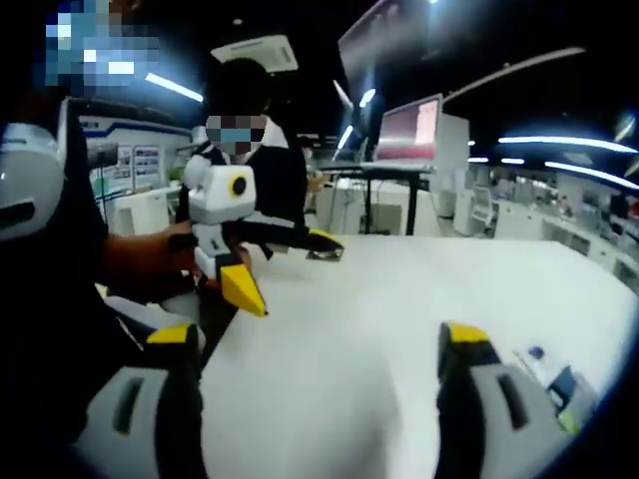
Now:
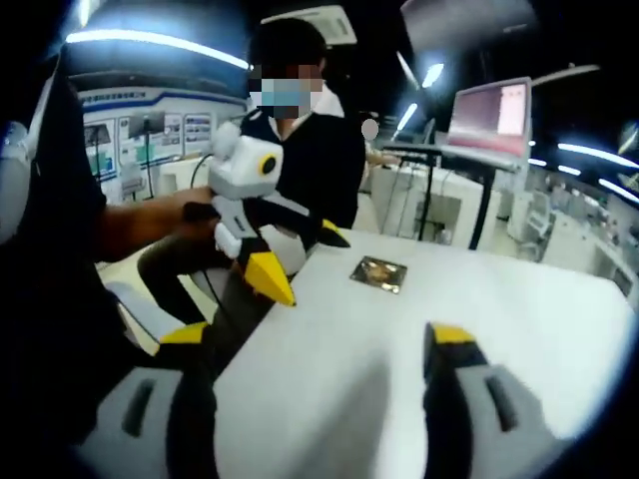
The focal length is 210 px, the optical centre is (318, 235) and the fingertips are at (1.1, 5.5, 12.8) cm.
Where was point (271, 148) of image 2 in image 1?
[241, 172]
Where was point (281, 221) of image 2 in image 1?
[267, 238]
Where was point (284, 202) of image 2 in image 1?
[267, 220]
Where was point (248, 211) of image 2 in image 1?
[225, 232]
